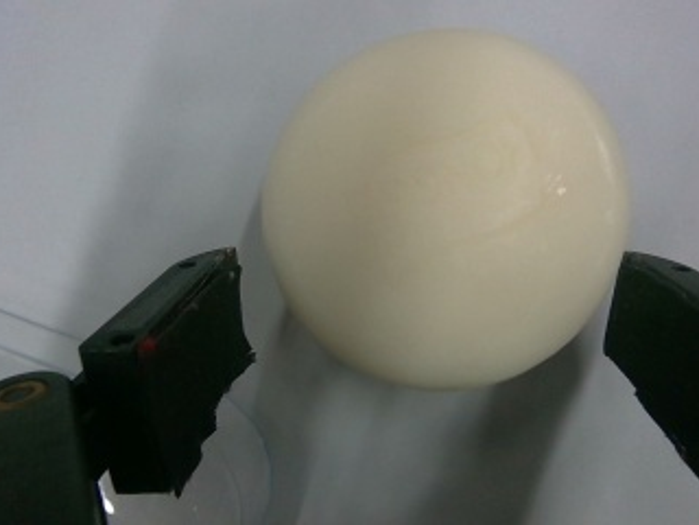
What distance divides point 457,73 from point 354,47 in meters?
0.050

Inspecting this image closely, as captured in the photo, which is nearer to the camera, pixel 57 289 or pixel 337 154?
pixel 337 154

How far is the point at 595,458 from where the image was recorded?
0.359 feet

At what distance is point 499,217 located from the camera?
0.077 m

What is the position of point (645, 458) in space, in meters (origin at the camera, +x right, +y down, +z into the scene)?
(0.071, 0.047, 0.108)

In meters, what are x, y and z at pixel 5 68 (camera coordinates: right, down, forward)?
(-0.091, -0.052, 0.132)

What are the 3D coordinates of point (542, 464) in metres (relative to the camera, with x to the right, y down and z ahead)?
(0.047, 0.049, 0.111)

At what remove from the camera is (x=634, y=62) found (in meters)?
0.110

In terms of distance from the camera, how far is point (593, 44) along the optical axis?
11.2 cm

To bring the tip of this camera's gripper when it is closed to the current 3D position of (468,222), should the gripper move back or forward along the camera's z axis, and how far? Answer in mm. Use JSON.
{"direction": "back", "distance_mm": 35}

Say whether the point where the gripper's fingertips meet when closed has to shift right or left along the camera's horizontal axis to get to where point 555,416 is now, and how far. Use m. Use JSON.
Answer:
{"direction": "right", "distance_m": 0.032}

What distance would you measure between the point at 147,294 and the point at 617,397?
10.5cm

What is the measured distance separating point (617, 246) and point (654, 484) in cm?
7.0

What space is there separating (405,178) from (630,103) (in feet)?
0.232

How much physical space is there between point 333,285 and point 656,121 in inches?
3.56

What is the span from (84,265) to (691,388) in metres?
0.136

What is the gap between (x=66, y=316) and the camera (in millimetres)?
128

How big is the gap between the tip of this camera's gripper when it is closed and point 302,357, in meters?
0.034

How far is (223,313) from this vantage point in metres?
0.085

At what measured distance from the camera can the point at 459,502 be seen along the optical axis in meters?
0.113

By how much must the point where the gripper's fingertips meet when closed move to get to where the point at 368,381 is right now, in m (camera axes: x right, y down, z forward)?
(-0.013, 0.022, 0.005)

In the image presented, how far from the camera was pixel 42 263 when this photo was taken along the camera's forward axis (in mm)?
129

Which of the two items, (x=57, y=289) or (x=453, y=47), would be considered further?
(x=57, y=289)

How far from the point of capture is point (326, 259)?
0.081 m

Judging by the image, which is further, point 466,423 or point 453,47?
point 466,423
